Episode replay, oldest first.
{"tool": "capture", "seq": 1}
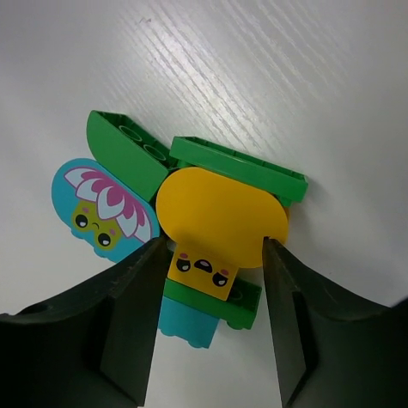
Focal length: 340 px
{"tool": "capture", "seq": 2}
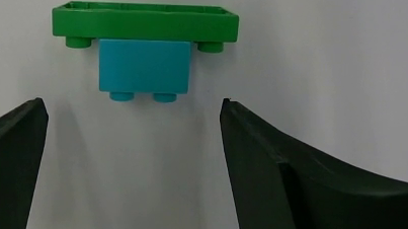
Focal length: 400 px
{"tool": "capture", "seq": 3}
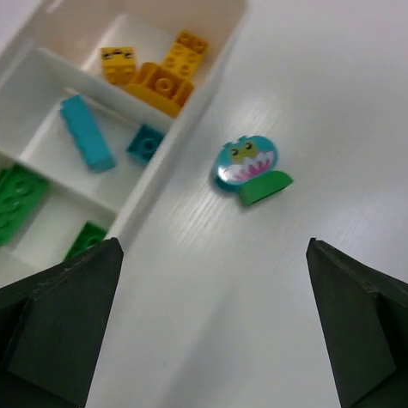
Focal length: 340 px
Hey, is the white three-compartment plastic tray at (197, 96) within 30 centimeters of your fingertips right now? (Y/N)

Y

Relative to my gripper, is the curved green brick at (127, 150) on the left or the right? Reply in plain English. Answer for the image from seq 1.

Easy: left.

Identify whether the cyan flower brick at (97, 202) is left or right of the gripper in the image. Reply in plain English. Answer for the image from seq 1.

I'd say left.

